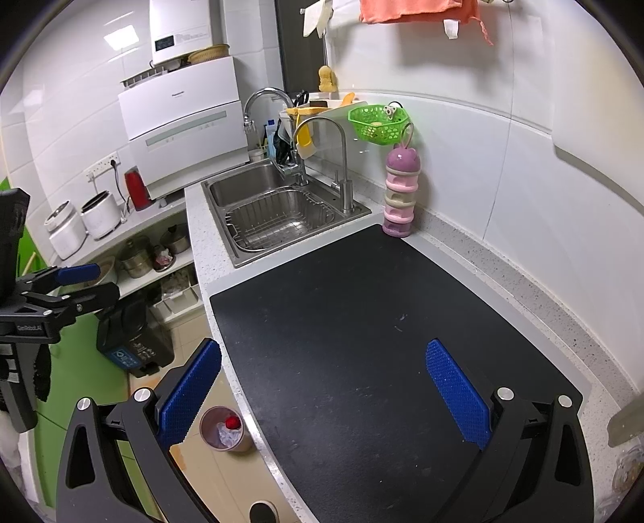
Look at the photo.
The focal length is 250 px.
Euclidean the black mat @ (382, 354)–the dark bin @ (133, 338) - 1.290 m.
Distance (the spot at (478, 225), the spot at (492, 139)) - 0.189 m.
the black mat @ (382, 354) depth estimate - 0.367 m.
